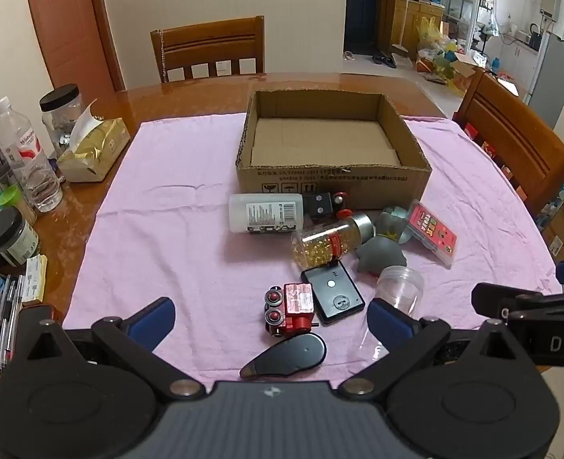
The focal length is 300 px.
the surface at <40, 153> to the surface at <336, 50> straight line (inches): 85.9
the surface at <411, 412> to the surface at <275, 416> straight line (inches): 1.1
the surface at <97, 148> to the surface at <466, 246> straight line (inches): 23.9
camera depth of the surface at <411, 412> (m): 0.048
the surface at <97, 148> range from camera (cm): 42.6
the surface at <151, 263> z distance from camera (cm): 34.0
